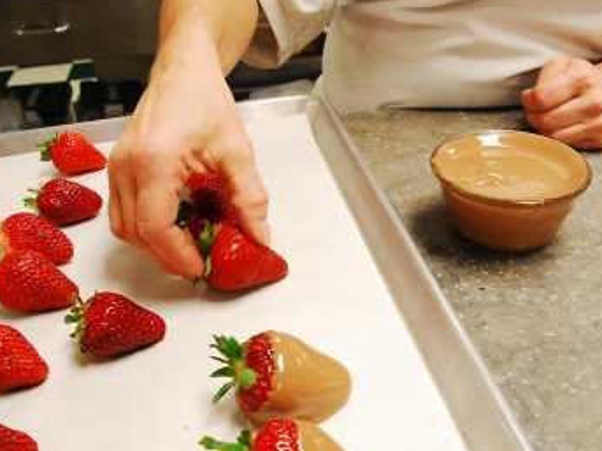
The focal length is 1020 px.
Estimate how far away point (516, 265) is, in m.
0.56
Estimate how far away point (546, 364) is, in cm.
50.0
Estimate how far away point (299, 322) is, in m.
0.53
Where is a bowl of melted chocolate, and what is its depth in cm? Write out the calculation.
Pixel: (509, 186)
Endpoints: (436, 176), (587, 188)
Span in pixels = √((587 − 436)² + (188 − 176)²) = 151 px
Actual span ≈ 8.4 cm
Depth = focal length × actual span / span in pixels = 1020 × 8.4 / 151 = 56.7 cm
